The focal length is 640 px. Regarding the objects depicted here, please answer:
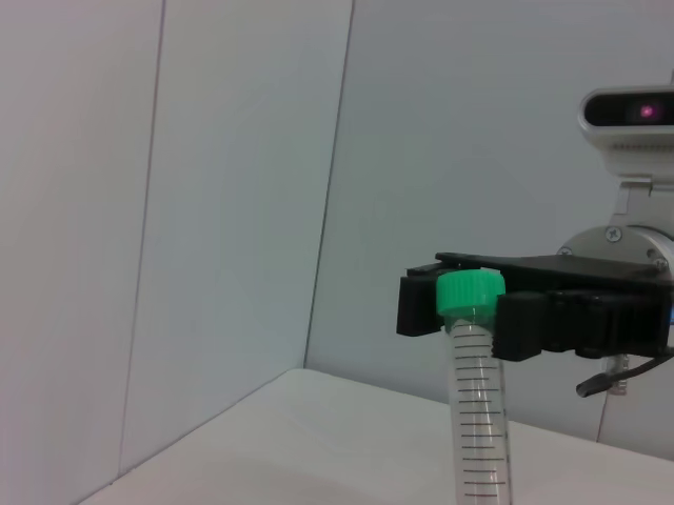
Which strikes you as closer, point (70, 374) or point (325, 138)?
point (70, 374)

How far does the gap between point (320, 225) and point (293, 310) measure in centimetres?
12.5

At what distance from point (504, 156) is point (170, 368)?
489 millimetres

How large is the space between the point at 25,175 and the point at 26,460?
0.198 meters

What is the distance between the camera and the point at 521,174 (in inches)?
31.99

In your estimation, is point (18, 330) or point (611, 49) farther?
point (611, 49)

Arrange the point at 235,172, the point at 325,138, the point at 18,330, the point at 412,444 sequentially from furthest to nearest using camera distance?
the point at 325,138, the point at 412,444, the point at 235,172, the point at 18,330

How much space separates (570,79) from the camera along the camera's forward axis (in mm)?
785

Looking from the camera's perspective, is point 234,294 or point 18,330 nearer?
point 18,330

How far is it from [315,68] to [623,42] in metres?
0.365

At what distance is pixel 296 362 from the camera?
0.900 meters

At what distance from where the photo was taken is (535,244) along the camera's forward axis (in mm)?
816

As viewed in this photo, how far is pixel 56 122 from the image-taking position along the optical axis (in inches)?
16.05

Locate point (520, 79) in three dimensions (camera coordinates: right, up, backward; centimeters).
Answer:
(23.7, 22.0, -80.2)

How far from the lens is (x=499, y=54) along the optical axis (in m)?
0.807

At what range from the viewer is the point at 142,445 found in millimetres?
577

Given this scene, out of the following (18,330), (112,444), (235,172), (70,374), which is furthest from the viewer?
(235,172)

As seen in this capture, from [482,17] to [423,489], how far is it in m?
0.566

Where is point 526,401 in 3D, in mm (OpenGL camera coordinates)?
(256, -190, -841)

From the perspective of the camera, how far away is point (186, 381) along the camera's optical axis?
2.061ft

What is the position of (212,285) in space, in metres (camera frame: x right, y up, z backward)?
(-0.116, -0.029, -0.635)

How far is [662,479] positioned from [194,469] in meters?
0.518

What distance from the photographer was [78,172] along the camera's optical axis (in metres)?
0.434
